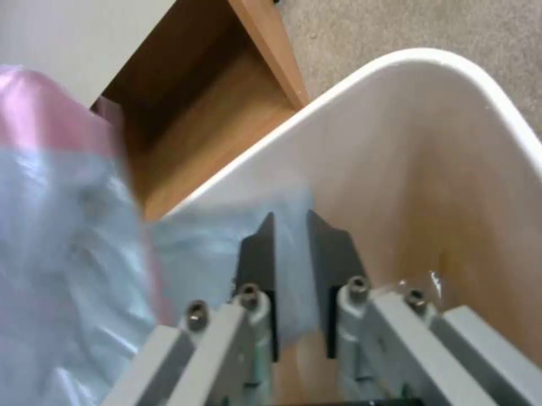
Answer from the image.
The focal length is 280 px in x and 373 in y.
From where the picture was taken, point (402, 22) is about 47.1 cm away.
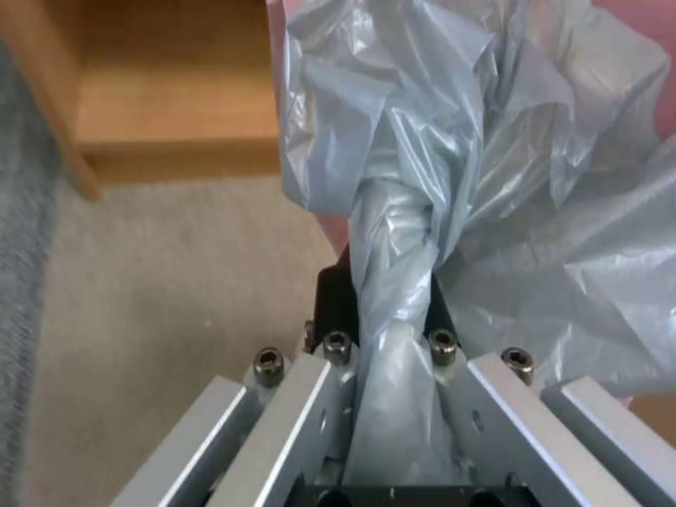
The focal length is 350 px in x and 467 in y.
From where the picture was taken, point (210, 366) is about 35.1 cm away.
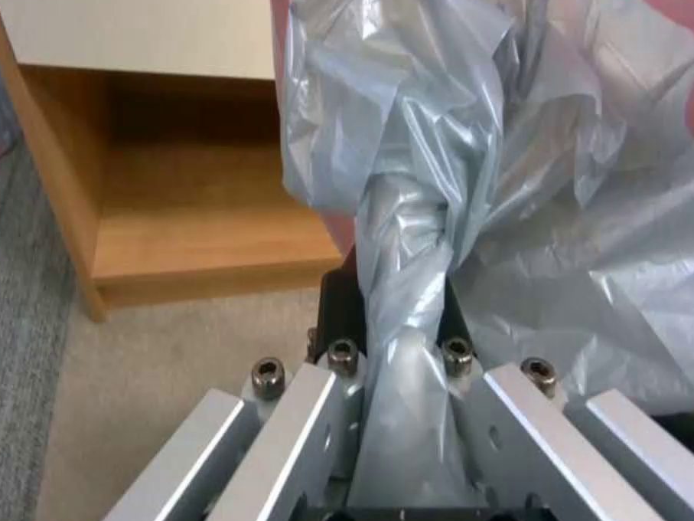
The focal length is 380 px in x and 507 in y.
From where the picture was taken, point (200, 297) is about 52.6 cm away.
